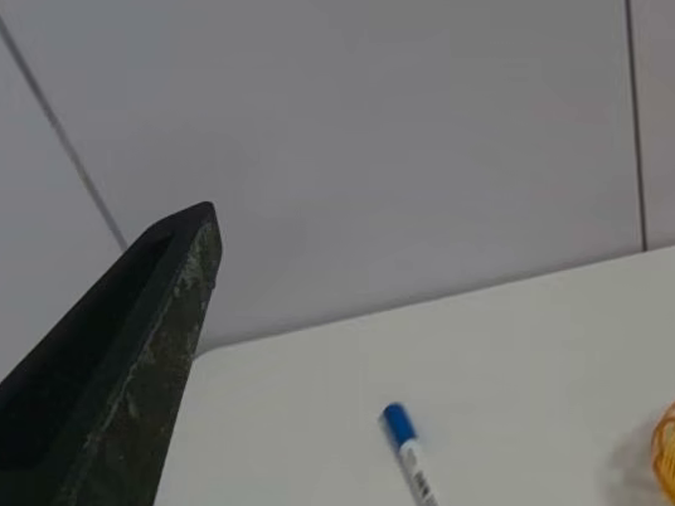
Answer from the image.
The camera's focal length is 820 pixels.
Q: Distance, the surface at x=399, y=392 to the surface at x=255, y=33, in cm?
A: Around 27.9 centimeters, point to point.
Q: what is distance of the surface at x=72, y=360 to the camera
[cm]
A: Its depth is about 9.4 centimeters.
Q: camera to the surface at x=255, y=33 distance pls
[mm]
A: About 549 millimeters.
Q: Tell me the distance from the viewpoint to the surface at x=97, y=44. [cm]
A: The surface at x=97, y=44 sits about 55.9 centimeters away.
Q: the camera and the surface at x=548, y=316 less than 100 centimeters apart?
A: yep
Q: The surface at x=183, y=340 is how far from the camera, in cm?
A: 11.0 centimeters from the camera.
